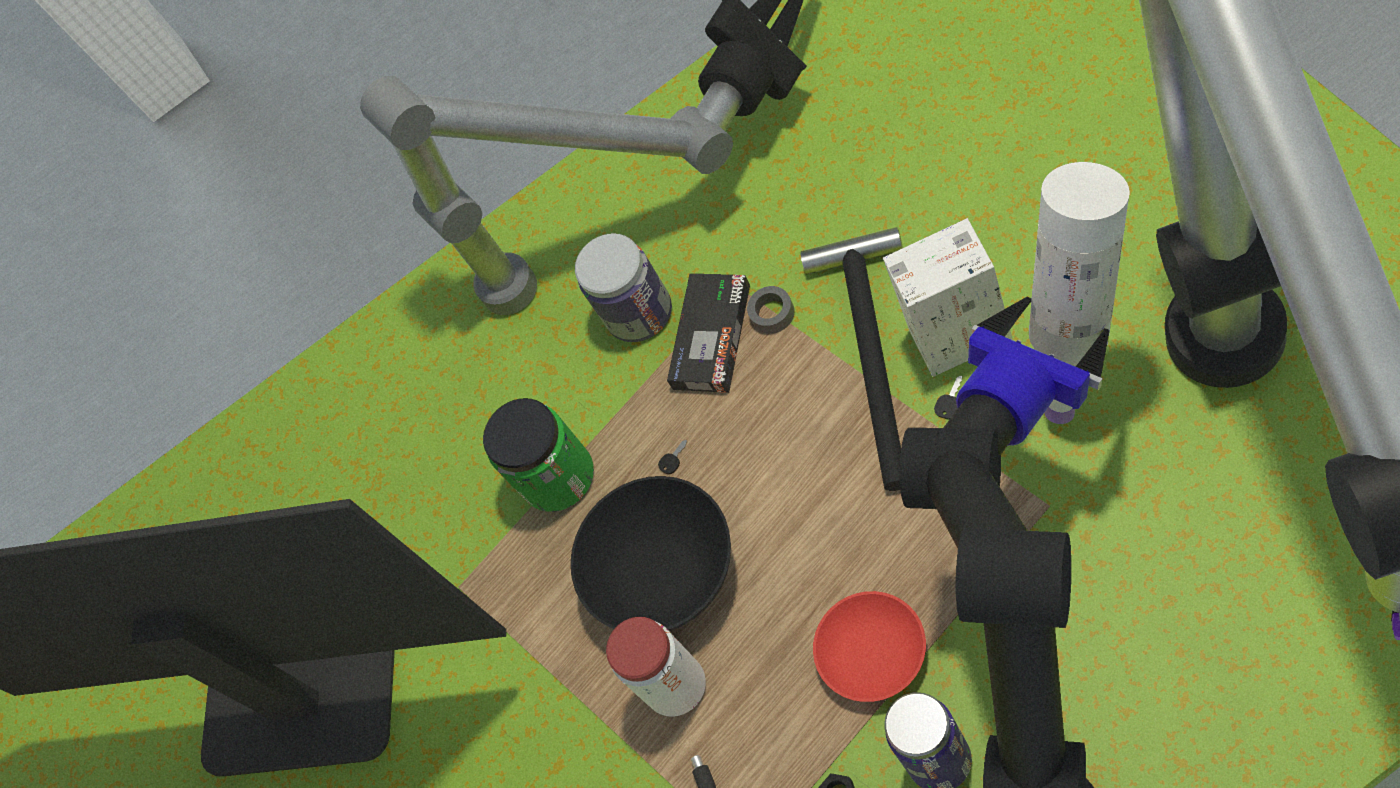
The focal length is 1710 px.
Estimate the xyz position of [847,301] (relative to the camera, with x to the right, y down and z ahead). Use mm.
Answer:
(162, -102, 1879)

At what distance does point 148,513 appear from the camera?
6.616 feet

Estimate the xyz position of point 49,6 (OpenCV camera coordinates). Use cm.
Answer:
(-124.0, -73.9, 325.6)

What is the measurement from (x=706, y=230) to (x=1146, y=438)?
0.561m

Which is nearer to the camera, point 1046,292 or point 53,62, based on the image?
point 1046,292

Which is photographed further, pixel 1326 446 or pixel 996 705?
pixel 1326 446

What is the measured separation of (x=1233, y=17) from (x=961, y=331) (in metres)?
0.576

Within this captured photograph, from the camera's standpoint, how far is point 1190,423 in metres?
1.710

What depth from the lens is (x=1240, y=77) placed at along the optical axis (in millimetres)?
1223

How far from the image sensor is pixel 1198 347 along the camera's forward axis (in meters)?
1.705

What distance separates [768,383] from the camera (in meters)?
1.860

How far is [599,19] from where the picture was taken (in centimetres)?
337.0

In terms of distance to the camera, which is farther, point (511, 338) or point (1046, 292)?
point (511, 338)

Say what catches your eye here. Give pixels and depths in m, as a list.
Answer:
- key [671,460]: 1.849 m
- box [709,332]: 1.880 m

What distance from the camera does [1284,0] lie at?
2958 millimetres

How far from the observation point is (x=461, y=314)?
201.6 cm

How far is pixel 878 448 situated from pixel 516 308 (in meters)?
0.479

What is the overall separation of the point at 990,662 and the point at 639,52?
218.0 cm
